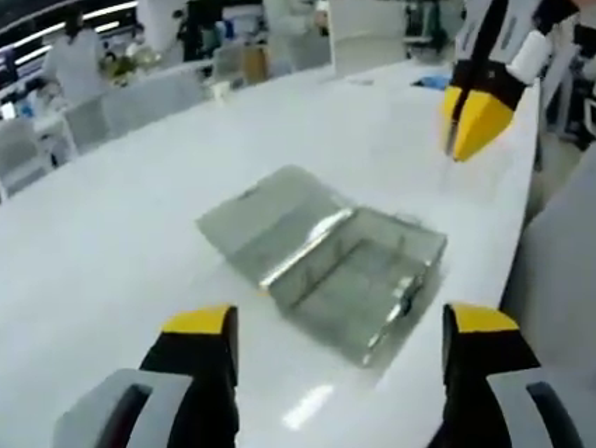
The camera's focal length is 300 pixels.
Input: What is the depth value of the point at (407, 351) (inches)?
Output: 10 inches
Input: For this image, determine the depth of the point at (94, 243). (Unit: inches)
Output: 18 inches
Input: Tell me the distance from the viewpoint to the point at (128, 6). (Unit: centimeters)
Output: 374 centimeters
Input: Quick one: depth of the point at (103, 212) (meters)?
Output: 0.53 meters
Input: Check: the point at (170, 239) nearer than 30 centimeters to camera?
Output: Nope
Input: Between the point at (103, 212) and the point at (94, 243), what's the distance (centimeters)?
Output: 11 centimeters
